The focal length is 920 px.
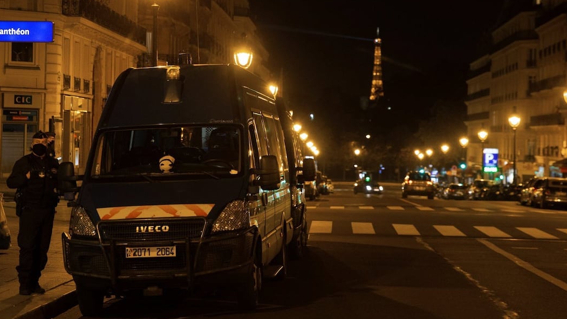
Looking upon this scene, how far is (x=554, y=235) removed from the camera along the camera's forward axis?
933 inches

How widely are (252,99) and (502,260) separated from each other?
687cm

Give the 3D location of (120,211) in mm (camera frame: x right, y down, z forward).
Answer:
(-1717, 551, 9650)

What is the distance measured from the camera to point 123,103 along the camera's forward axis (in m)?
11.0

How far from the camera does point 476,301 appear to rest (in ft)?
37.5

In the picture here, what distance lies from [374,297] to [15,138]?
2544 centimetres

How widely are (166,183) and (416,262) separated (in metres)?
7.15

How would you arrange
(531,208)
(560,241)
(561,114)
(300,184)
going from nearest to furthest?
(300,184) → (560,241) → (531,208) → (561,114)

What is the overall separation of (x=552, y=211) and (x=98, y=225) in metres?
32.2

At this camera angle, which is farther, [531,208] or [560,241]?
[531,208]

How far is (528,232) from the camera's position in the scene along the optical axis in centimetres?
2431

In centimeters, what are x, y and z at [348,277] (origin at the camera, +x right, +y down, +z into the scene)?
(97, 177, 1384)

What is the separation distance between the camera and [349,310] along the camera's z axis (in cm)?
1069

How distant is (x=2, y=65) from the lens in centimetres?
3407

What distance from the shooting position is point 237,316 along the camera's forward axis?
405 inches

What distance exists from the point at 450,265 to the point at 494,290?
3.01 m

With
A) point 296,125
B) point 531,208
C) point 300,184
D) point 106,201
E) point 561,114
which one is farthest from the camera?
point 561,114

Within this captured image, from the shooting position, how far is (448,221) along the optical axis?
28.6 metres

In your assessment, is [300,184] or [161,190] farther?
[300,184]

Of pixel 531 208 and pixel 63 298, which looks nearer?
pixel 63 298

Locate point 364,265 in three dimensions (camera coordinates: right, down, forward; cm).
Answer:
(136, 178, 1550)

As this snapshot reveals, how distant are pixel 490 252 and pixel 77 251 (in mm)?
10566

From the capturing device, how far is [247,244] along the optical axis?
9.96 m
